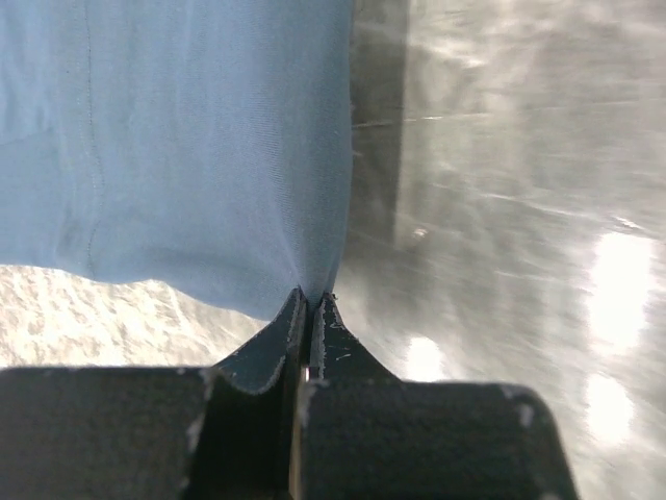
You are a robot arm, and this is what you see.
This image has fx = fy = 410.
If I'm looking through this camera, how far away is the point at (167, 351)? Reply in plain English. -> It's about 0.248 m away.
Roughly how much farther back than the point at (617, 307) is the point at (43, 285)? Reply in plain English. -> Something like 0.122 m.
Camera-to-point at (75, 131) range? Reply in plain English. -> About 0.251 m.
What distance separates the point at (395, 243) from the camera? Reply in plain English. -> It's about 0.190 m away.
